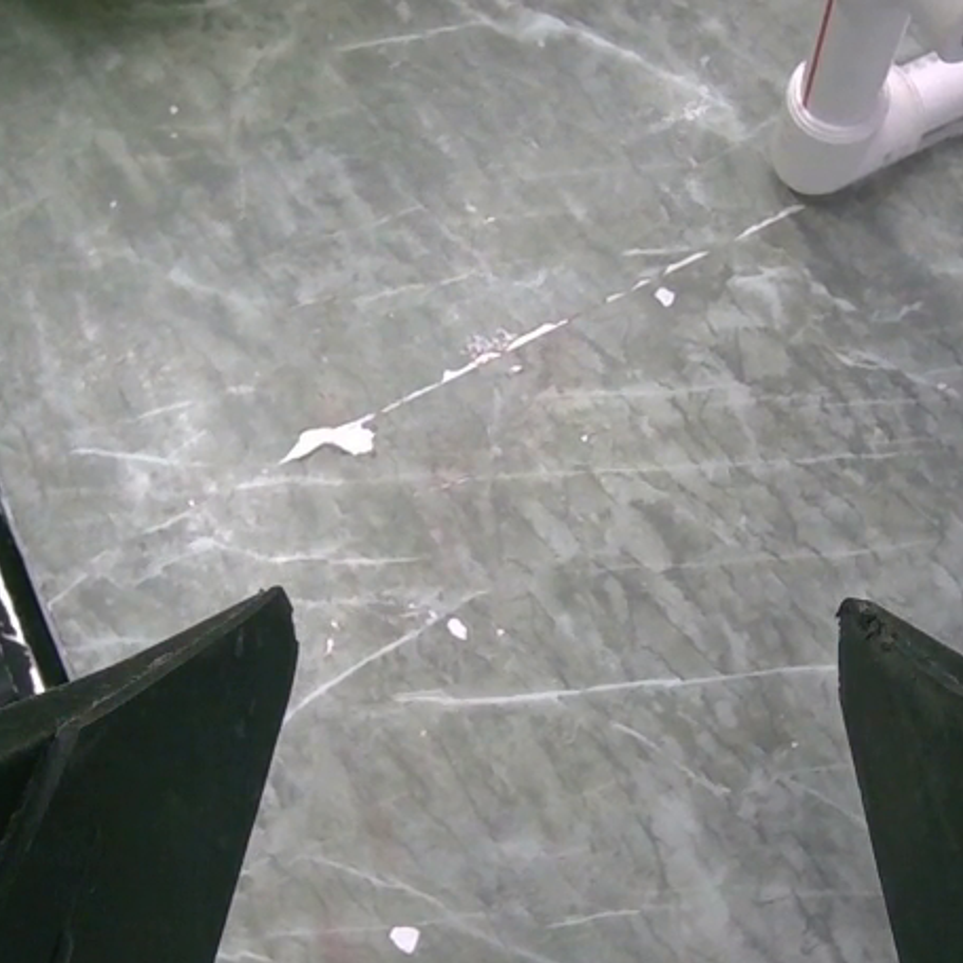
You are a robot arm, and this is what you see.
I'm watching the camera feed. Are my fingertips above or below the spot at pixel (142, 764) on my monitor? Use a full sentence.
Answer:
In the picture, the fingertips are above the spot at pixel (142, 764).
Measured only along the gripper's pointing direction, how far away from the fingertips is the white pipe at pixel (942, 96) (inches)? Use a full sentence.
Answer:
The axial distance from the jaws to the white pipe at pixel (942, 96) is 9.1in.
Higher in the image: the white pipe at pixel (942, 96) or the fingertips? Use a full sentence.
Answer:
The white pipe at pixel (942, 96) is higher in the image.
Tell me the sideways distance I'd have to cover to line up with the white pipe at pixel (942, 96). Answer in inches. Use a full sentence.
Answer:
Relative to the jaws, the side-to-side position of the white pipe at pixel (942, 96) is 5.0in right.
